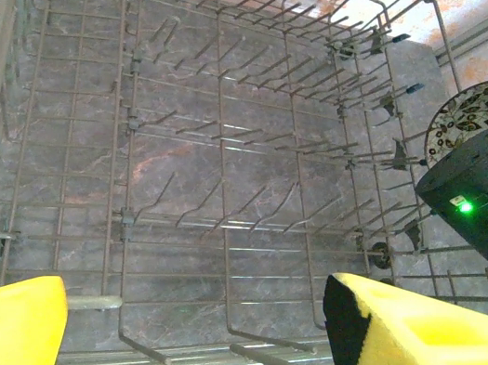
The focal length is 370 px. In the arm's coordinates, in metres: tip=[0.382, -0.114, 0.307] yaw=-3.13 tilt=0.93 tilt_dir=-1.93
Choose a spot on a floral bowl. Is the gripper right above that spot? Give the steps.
Floral bowl: pixel (459, 120)
Going straight down, the gripper lands at: (63, 304)
Offset right in the image ≈ 0.327 m
Offset up in the image ≈ 0.162 m
Image right, in the arm's axes = (cos(yaw), sin(yaw)) = (cos(-3.13), sin(-3.13)) = (-1.000, -0.012)
Image up, in the arm's axes = (-sin(yaw), cos(yaw)) = (0.012, -1.000)
Move = offset right · image right + offset up · image up = 0.327 · (-1.000, -0.012) + 0.162 · (0.012, -1.000) = (-0.325, -0.166) m
Goal = tip + move = (0.382, -0.114) + (-0.325, -0.166) = (0.057, -0.280) m
Length of the move = √((-0.325)² + (-0.166)²) = 0.365 m
Lined up (within 0.02 m)? 0.365 ≥ 0.02, so no
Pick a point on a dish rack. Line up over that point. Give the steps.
Dish rack: pixel (217, 148)
Going straight down, the gripper lands at: (63, 304)
Offset right in the image ≈ 0.166 m
Offset up in the image ≈ 0.184 m
Image right, in the arm's axes = (cos(yaw), sin(yaw)) = (cos(-3.13), sin(-3.13)) = (-1.000, -0.012)
Image up, in the arm's axes = (-sin(yaw), cos(yaw)) = (0.012, -1.000)
Move = offset right · image right + offset up · image up = 0.166 · (-1.000, -0.012) + 0.184 · (0.012, -1.000) = (-0.164, -0.186) m
Goal = tip + move = (0.382, -0.114) + (-0.164, -0.186) = (0.218, -0.300) m
Length of the move = √((-0.164)² + (-0.186)²) = 0.248 m
Lined up already (within 0.02 m)? 0.248 ≥ 0.02, so no
